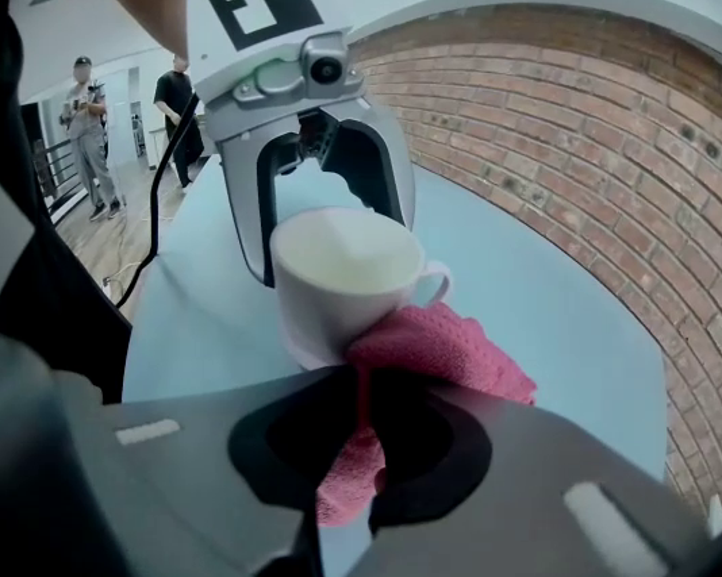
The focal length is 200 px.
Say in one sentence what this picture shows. A robot gripper is at a white mug on a light blue table while the gripper in the foreground holds a pink cloth against it.
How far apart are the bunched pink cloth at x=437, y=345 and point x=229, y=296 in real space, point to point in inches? 7.0 inches
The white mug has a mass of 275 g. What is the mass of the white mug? The white mug has a mass of 275 g.
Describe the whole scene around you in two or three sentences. Your gripper is holding a pink cloth next to a white mug, with another grey gripper reaching over the mug from the far side. They are above a light blue tabletop beside a brick wall. Two people are standing in the background on the left.
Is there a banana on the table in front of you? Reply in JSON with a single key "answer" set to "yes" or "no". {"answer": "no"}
